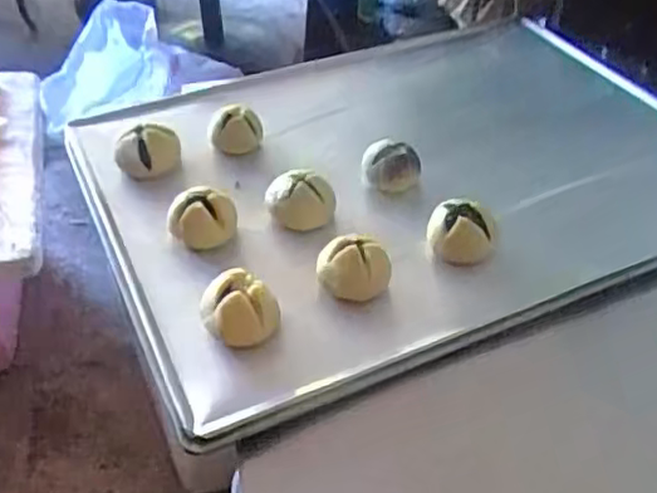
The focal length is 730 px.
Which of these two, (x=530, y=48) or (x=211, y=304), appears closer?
(x=211, y=304)

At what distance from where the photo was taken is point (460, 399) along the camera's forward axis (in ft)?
1.44

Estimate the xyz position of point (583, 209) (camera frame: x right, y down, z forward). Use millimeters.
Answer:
(185, -27, 531)

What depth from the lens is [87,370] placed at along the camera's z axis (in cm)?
154.0

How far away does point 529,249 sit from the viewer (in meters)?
0.49

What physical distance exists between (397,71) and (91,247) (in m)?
1.23

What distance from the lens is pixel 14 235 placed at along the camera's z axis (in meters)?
1.14

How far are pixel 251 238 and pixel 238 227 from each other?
16 millimetres

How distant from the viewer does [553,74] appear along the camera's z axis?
655mm

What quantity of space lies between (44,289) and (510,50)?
45.08 inches

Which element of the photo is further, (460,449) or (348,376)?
(460,449)

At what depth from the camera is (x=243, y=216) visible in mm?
511

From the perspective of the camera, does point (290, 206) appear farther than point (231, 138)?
No

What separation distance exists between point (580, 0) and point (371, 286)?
17.15 inches

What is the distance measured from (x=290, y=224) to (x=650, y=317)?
0.802 ft

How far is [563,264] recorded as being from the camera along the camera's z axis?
486 millimetres

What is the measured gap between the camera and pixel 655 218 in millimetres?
534

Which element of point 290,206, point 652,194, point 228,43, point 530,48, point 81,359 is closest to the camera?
point 290,206

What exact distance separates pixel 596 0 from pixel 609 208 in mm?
282

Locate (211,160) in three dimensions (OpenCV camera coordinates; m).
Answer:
(-0.093, -0.068, 0.577)

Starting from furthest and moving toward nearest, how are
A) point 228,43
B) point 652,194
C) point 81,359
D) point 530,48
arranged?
point 228,43, point 81,359, point 530,48, point 652,194

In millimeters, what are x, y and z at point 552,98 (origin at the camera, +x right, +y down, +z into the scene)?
(196, -129, 641)

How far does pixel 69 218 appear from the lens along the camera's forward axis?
1.78m
